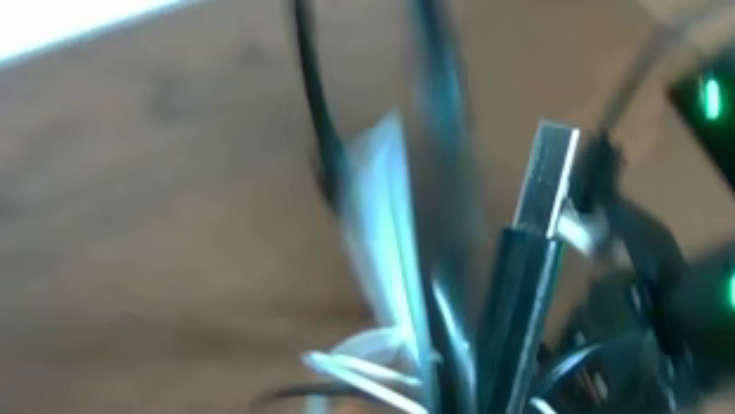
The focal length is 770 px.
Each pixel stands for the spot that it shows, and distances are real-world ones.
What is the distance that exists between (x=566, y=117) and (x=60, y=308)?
45.3cm

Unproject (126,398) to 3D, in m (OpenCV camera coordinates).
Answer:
(-0.129, 0.104, 0.436)

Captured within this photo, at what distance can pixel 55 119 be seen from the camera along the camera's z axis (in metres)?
0.542

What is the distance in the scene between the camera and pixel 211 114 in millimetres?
583

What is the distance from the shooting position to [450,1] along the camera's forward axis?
2.502 feet

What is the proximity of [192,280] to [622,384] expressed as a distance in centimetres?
28.0

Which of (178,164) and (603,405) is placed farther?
(178,164)

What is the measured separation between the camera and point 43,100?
550mm

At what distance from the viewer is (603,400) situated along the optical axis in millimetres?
328

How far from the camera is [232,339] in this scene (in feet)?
1.555

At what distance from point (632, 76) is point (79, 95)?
520 millimetres

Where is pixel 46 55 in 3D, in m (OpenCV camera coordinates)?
(-0.223, -0.106, 0.575)

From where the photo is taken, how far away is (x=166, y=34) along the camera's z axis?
0.621 meters

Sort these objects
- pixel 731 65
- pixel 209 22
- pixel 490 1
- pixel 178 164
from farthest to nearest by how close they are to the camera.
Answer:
pixel 490 1 → pixel 209 22 → pixel 178 164 → pixel 731 65

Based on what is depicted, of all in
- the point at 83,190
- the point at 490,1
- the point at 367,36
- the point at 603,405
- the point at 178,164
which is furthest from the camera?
the point at 490,1

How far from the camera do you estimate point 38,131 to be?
1.749 feet

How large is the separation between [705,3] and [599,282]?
0.614 m

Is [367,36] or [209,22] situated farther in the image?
[367,36]

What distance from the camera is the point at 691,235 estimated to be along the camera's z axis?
2.121 feet

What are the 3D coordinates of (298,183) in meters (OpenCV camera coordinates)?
(-0.047, -0.017, 0.564)

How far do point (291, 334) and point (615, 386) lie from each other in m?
0.225

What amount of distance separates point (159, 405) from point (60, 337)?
67 mm

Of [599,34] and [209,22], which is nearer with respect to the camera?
[209,22]
